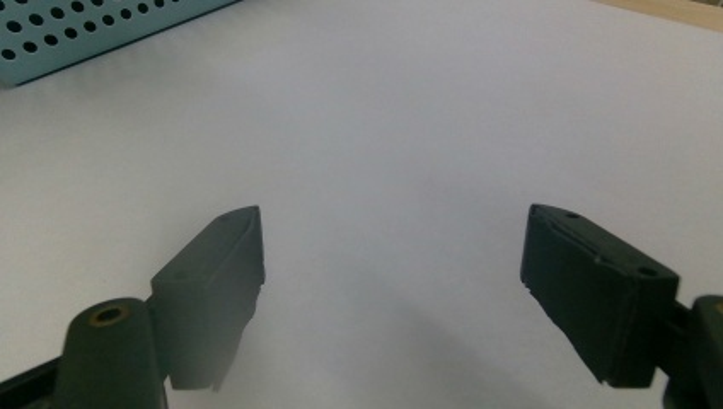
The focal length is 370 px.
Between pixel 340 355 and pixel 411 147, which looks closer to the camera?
pixel 340 355

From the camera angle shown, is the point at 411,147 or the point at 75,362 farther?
the point at 411,147

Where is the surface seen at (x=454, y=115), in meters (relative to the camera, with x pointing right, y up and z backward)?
(0.058, 0.056, -0.231)

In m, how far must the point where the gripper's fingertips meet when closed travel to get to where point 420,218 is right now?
0.07

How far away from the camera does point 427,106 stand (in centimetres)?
23.9

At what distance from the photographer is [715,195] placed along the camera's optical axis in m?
0.18

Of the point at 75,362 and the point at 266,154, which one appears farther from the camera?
the point at 266,154

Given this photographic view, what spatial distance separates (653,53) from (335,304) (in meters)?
0.28

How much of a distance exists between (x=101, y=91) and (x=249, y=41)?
4.78 inches

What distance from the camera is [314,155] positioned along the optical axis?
217mm

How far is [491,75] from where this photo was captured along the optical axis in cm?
25.5

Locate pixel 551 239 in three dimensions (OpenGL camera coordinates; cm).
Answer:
(4.4, -0.8, -8.5)

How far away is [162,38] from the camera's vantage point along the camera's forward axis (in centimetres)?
33.3

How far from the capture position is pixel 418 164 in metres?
0.21

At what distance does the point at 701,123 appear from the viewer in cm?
20.9

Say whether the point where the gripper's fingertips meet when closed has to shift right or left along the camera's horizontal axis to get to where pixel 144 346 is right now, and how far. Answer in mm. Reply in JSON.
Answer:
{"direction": "left", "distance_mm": 41}

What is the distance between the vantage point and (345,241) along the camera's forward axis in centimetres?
17.7

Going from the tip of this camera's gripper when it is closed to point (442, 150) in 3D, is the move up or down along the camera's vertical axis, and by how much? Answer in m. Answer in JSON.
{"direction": "up", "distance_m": 0.037}

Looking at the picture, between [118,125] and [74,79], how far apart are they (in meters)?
0.09

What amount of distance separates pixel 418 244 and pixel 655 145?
0.479ft

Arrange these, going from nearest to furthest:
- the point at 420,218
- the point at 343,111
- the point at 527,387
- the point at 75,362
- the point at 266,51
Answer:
the point at 75,362 < the point at 527,387 < the point at 420,218 < the point at 343,111 < the point at 266,51

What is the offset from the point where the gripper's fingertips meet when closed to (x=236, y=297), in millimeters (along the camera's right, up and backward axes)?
(-35, -13, 35)

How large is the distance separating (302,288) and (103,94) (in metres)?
0.24

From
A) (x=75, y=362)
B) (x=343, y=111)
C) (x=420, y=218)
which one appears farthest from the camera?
(x=343, y=111)

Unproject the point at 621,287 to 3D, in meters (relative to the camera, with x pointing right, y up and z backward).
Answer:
(0.047, -0.015, -0.066)

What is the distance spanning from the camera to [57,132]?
254 millimetres
